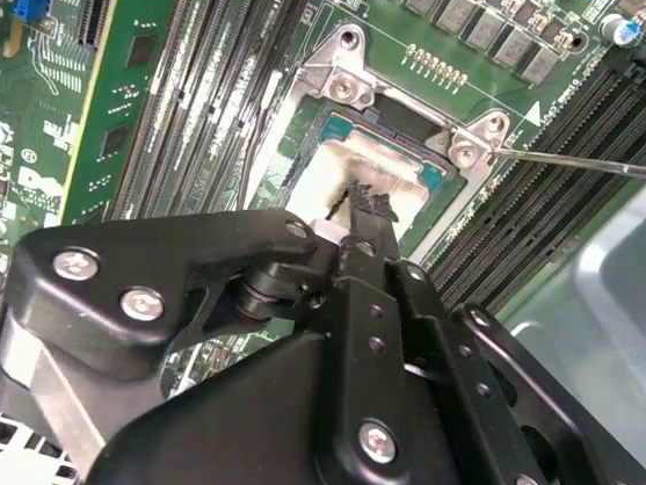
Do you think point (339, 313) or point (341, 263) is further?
point (341, 263)

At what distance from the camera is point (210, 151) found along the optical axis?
15.9 centimetres

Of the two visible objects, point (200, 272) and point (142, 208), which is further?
point (142, 208)

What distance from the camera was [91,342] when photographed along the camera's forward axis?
65 mm

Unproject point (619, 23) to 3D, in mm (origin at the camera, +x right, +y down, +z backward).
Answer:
(85, -63, -129)

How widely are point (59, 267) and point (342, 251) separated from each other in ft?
0.227

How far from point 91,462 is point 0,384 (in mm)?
28

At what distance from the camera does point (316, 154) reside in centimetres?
15.2

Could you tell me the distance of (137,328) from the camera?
65 millimetres

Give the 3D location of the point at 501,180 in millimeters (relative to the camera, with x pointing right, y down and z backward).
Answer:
(64, -22, -163)

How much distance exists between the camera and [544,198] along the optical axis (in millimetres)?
167

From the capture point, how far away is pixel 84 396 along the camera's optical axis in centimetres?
6.3

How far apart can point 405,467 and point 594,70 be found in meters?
0.138

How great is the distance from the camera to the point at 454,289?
19.2cm

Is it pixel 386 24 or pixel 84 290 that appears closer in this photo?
pixel 84 290

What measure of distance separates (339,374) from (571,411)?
59mm

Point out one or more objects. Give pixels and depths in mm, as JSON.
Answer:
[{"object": "thin locking lever", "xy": [610, 168], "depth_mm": 109}]

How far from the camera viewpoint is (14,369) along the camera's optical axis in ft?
0.234
